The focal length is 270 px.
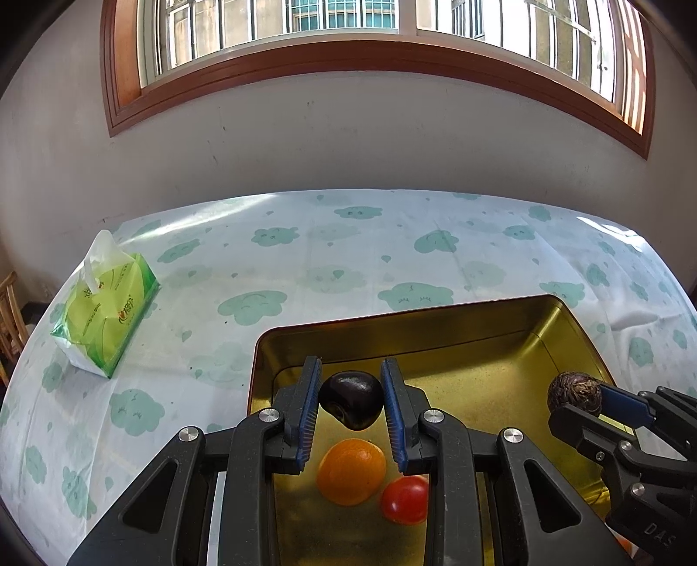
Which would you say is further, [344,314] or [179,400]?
[344,314]

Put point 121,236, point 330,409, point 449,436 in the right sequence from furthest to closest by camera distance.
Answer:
point 121,236 > point 330,409 > point 449,436

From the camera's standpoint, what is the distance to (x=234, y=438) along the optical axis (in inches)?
2.52

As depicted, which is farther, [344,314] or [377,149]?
[377,149]

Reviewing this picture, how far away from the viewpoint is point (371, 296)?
0.25 meters

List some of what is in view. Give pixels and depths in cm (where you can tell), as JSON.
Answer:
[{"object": "red tomato", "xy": [405, 499], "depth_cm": 10.2}, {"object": "dark purple fruit", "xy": [351, 405], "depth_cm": 9.8}, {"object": "green tissue pack", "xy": [106, 313]}, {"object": "cloud-print tablecloth", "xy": [348, 260], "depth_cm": 29.4}, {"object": "gold tin tray", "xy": [479, 313], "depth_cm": 18.0}]

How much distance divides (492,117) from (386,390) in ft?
1.88

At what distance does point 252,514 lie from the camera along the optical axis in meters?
0.04

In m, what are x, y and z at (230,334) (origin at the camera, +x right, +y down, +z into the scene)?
(-0.105, 0.045, 0.219)

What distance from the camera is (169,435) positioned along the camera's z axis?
0.471ft

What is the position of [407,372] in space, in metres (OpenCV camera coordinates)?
(0.044, 0.066, 0.188)

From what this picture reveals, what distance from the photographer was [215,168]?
0.52 meters

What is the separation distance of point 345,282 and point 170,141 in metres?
0.57

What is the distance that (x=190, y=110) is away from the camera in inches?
16.69

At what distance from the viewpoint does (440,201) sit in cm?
40.4

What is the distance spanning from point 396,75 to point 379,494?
58.9cm

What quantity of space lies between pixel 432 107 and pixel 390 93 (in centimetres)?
8.7

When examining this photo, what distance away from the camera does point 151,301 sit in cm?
25.1
